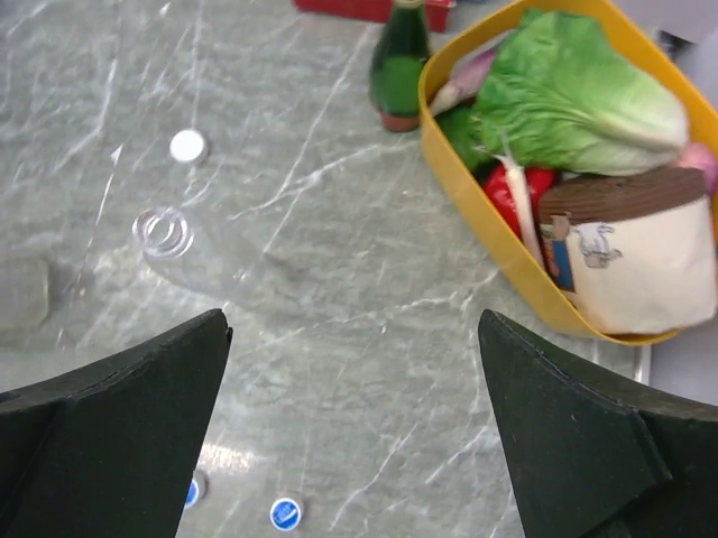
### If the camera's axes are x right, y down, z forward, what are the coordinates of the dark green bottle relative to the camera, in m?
(0.031, -0.191, 0.388)

